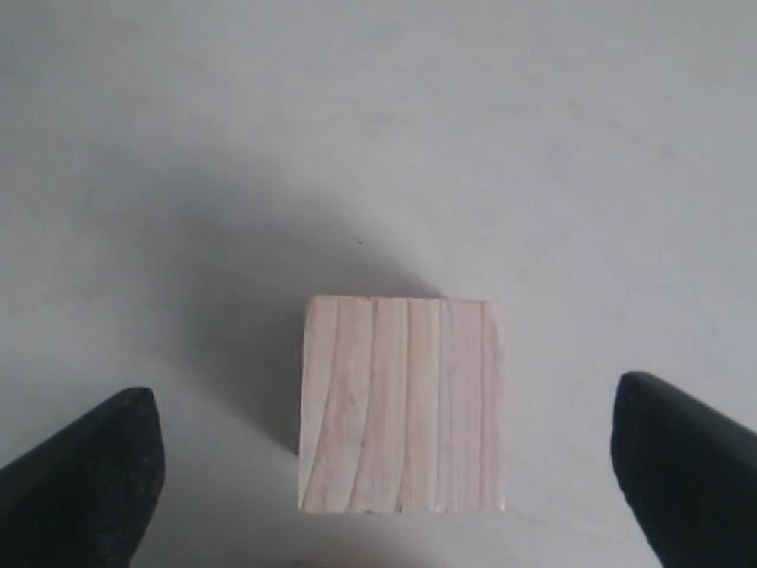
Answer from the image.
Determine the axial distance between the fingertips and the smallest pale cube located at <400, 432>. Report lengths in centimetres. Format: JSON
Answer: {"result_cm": 4}
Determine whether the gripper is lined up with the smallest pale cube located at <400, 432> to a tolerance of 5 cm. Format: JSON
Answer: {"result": true}
